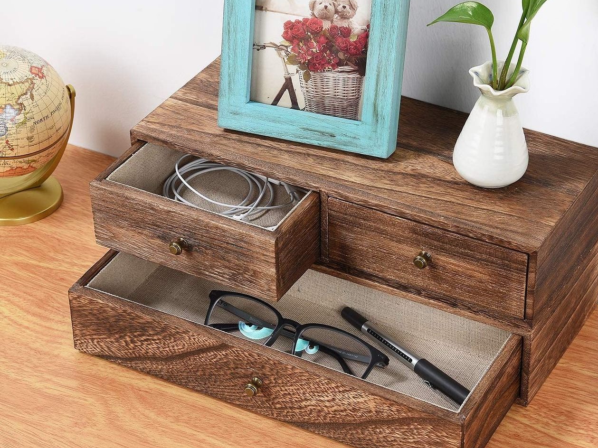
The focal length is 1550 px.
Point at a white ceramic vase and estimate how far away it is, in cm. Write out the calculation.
Position in the image: (492, 134)
Edges: (487, 187), (499, 64)
Apparent size = √((499 − 487)² + (187 − 64)²) = 124 px
Real size ≈ 8.7 cm
Depth = focal length × real size ÷ apparent size = 1550 × 8.7 ÷ 124 = 108.7 cm
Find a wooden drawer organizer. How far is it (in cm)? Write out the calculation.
Position in the image: (352, 261)
Edges: (99, 261), (595, 291)
Apparent size = √((595 − 99)² + (291 − 261)²) = 497 px
Real size ≈ 36.2 cm
Depth = focal length × real size ÷ apparent size = 1550 × 36.2 ÷ 497 = 112.9 cm
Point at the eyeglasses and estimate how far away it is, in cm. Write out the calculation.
Position in the image: (289, 329)
Edges: (209, 305), (387, 365)
Apparent size = √((387 − 209)² + (365 − 305)²) = 188 px
Real size ≈ 14.4 cm
Depth = focal length × real size ÷ apparent size = 1550 × 14.4 ÷ 188 = 118.7 cm
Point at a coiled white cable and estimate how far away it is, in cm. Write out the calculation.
Position in the image: (230, 210)
Edges: (167, 178), (297, 202)
Apparent size = √((297 − 167)² + (202 − 178)²) = 132 px
Real size ≈ 10.4 cm
Depth = focal length × real size ÷ apparent size = 1550 × 10.4 ÷ 132 = 122.1 cm
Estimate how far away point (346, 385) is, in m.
1.08
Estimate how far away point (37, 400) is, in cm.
112.7
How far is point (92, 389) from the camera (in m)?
1.14
